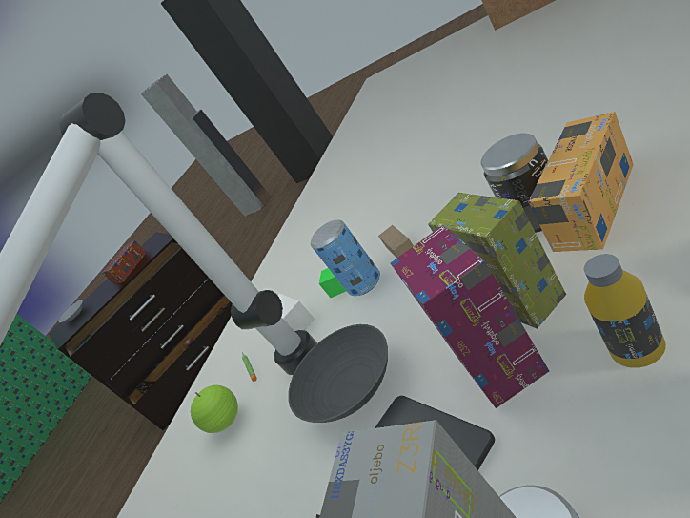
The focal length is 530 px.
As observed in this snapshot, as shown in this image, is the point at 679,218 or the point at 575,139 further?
the point at 575,139

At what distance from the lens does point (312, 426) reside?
72.9cm

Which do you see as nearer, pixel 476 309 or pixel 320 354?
pixel 476 309

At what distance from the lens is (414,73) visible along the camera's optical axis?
1.607 metres

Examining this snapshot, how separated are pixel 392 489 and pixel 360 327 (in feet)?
1.715

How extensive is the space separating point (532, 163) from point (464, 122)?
49.1 centimetres

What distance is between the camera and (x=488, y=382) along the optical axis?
0.565 m

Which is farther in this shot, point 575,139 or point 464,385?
point 575,139

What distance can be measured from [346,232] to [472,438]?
39.2cm

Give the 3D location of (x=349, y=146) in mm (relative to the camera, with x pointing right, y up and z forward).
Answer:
(12, 308, 1464)

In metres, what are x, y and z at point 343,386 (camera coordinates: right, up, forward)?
(-0.002, -0.180, 0.747)

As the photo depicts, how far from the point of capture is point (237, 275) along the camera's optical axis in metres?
0.759

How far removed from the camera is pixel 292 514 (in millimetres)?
636

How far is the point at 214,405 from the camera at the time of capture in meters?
0.800

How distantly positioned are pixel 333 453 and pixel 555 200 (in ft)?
1.371

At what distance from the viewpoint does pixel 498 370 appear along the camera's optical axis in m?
0.562

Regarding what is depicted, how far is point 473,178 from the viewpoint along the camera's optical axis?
38.22 inches
